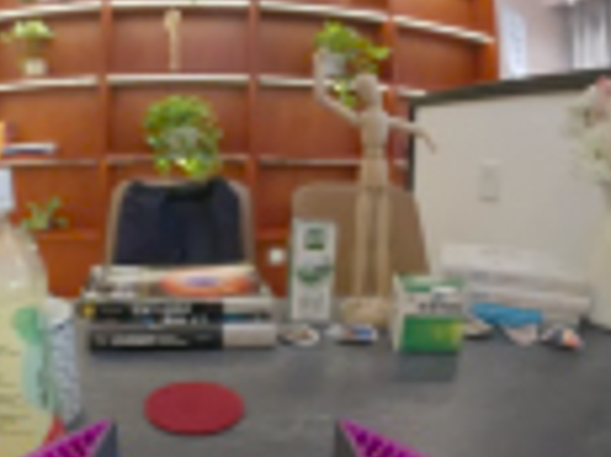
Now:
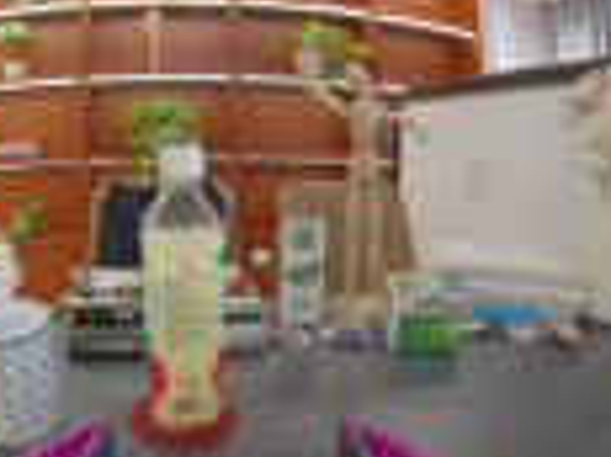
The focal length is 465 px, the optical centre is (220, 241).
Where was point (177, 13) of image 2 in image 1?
[198, 13]
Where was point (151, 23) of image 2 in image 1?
[171, 24]
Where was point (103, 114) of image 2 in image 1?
[123, 112]
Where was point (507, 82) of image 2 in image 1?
[518, 89]
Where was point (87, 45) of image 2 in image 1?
[107, 44]
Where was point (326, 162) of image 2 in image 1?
[343, 162]
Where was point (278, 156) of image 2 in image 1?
[296, 158]
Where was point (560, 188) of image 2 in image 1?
[569, 195]
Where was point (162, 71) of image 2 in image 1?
[181, 71]
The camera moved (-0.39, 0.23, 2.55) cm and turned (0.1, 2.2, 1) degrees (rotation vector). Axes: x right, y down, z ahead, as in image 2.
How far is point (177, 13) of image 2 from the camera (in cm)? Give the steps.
In image 1: (198, 13)
Lens distortion: too large to triangulate
Depth ≈ 237.8 cm
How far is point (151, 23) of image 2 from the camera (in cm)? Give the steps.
In image 1: (171, 24)
Lens distortion: too large to triangulate
Depth ≈ 229.1 cm
